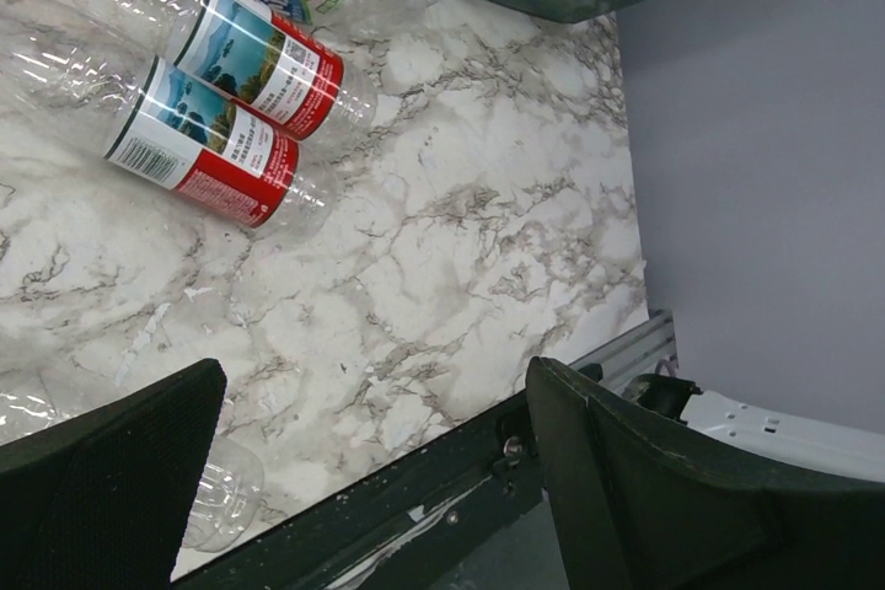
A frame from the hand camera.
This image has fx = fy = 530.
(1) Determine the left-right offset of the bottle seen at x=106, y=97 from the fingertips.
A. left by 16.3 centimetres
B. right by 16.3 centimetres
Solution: A
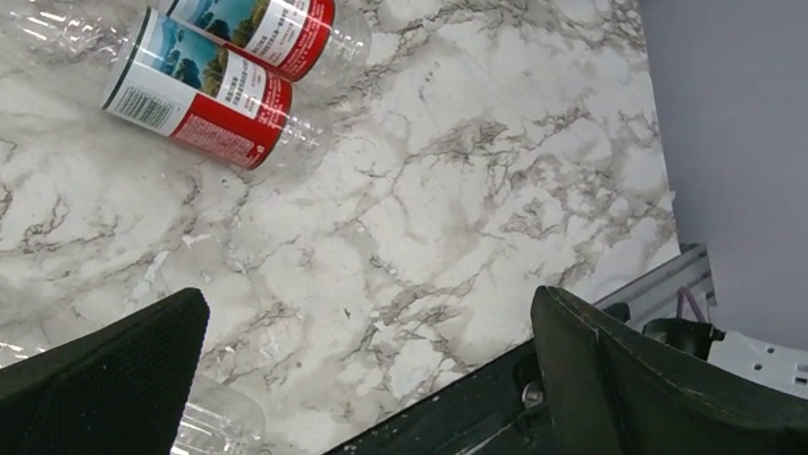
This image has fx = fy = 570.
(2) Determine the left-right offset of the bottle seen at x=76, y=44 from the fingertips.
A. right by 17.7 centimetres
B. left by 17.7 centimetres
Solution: B
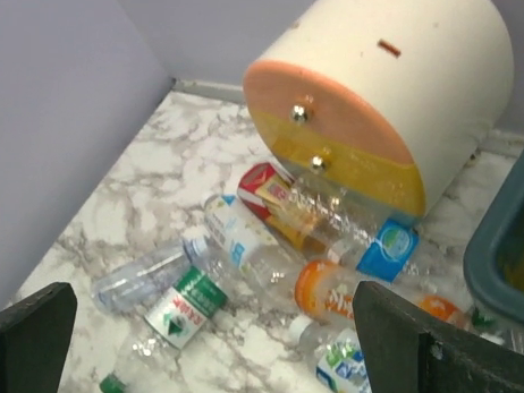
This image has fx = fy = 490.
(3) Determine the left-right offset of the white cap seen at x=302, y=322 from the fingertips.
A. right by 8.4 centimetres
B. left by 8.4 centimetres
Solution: A
